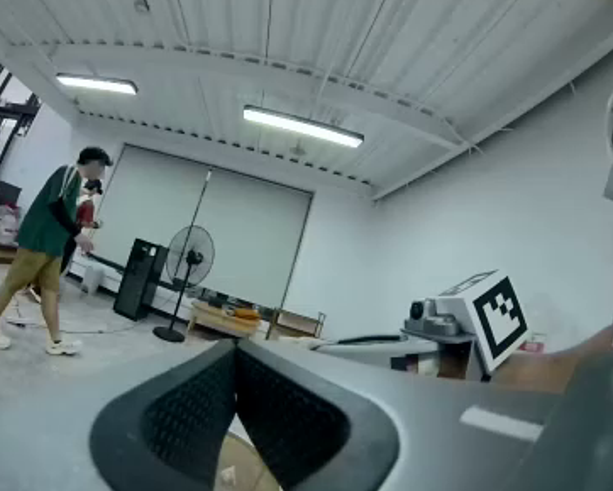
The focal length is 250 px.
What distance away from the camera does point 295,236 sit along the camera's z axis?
422.1cm

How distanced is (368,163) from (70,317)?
4233mm

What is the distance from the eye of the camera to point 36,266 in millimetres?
1081

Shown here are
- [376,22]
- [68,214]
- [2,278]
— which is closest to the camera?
[68,214]

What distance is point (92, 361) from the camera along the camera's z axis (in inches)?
59.38

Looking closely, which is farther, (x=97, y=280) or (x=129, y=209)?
(x=129, y=209)

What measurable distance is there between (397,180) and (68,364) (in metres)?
4.26

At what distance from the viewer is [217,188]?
156.93 inches

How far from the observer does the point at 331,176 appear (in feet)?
13.98

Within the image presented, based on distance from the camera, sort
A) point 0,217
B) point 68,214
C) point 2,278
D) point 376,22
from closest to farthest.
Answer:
point 68,214, point 376,22, point 2,278, point 0,217

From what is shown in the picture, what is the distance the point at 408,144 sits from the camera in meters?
2.91

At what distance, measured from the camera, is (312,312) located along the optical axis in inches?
158.37

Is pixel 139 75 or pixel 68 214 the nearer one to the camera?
pixel 68 214

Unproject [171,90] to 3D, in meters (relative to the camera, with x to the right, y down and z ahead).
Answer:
(-1.586, -1.941, 2.505)

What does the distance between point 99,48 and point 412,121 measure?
333.1 centimetres

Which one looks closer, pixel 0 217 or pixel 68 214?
pixel 68 214

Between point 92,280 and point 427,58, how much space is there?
4.71 m

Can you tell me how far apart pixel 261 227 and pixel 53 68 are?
13.285 ft

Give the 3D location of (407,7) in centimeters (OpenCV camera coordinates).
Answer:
(76.4, -148.4, 128.0)

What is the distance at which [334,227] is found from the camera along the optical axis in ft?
13.84

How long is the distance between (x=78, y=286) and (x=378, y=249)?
470.6 cm

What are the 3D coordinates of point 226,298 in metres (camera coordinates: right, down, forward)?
(-1.252, 0.880, 3.929)

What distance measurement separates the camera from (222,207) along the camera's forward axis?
3988 millimetres
